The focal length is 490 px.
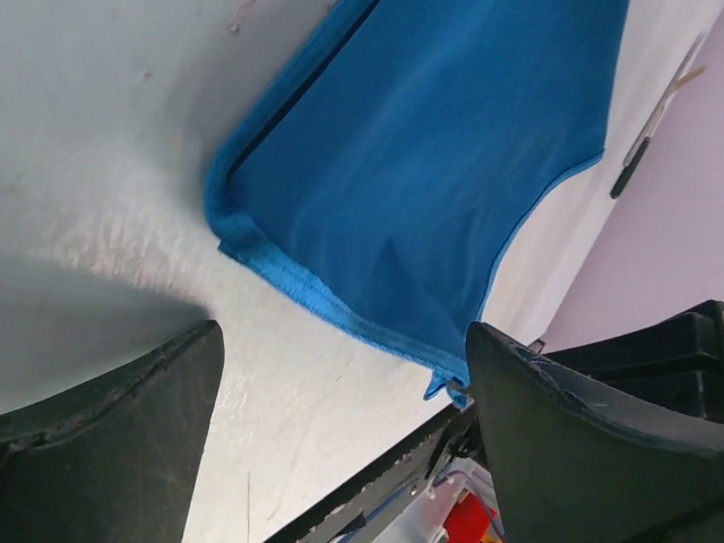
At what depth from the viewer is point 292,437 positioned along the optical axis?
0.769 ft

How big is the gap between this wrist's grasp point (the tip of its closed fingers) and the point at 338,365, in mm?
93

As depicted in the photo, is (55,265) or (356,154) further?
(356,154)

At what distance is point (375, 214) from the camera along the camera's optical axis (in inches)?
7.24

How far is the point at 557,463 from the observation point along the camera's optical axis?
0.086 m

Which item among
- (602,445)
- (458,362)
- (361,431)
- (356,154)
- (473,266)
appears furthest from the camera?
(361,431)

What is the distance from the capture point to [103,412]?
80 mm

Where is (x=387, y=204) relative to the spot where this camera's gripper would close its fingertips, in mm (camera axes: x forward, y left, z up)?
(38, -17, 44)

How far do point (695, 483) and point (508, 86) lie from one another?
199mm

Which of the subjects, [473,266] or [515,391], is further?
[473,266]

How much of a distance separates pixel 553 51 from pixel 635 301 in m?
0.647

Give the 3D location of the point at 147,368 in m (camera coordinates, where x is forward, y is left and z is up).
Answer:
(0.101, 0.045, -0.021)

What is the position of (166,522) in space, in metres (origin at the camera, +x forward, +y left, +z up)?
(0.109, 0.045, -0.057)

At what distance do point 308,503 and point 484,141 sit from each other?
23.4 cm

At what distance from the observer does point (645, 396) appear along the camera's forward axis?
21.8 cm

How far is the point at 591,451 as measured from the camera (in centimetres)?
7.5

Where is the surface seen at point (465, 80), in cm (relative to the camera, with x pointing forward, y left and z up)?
(19.1, -4.0, 7.4)

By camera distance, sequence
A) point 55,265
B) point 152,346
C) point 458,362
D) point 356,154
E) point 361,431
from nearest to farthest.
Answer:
point 55,265, point 152,346, point 356,154, point 458,362, point 361,431

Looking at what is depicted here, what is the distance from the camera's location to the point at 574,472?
8.0 centimetres

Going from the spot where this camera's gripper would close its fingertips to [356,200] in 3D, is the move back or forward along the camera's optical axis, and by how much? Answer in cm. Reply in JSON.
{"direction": "forward", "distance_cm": 2.1}

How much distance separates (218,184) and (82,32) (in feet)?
0.151

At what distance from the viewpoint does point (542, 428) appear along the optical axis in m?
0.093

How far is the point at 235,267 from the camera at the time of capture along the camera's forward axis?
14.6 centimetres

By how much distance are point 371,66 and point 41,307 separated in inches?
4.22

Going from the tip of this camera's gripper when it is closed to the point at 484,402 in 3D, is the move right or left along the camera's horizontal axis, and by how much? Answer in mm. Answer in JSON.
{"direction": "right", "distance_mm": 40}

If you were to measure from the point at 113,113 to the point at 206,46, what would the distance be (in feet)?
0.083

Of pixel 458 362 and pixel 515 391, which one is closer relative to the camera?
pixel 515 391
